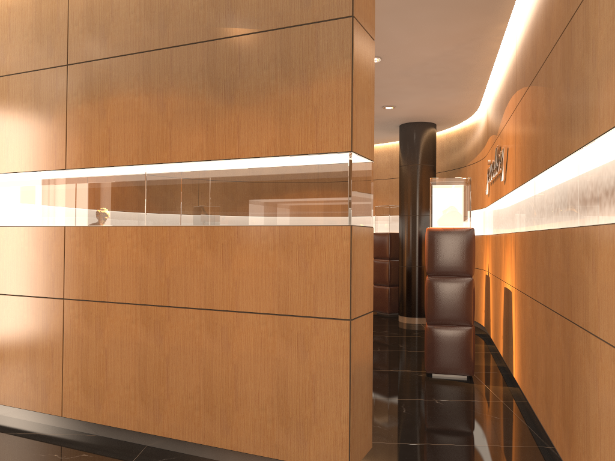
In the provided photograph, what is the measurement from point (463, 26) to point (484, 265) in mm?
3951

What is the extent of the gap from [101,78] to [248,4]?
1198 mm

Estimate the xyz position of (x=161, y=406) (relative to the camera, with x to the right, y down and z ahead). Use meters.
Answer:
(-0.93, 1.13, 3.40)

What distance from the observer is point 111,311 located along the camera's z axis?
359 centimetres

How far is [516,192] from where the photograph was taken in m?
4.88

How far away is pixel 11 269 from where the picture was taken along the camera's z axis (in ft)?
13.1

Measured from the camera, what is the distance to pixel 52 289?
3814mm

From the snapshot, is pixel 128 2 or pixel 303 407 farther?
pixel 128 2

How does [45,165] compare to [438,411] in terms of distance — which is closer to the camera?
[45,165]

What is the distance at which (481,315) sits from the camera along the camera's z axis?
8.03m

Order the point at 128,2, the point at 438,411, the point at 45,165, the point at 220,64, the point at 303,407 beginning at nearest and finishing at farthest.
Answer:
the point at 303,407 → the point at 220,64 → the point at 128,2 → the point at 45,165 → the point at 438,411

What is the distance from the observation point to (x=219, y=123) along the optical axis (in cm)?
326

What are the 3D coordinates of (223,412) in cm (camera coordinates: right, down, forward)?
(-51, 110, 321)

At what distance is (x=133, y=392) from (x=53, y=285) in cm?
100

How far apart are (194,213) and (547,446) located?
2.79 metres

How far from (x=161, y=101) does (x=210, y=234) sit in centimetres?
94

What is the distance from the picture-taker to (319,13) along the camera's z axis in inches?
118

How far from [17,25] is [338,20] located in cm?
262

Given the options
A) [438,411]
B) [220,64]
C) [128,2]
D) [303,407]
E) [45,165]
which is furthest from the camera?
[438,411]

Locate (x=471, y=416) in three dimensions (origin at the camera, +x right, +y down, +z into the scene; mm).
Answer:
(1277, 1450, 4155)

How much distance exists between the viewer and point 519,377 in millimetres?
4626

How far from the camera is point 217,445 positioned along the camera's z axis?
3.23m

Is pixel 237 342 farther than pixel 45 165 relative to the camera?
No
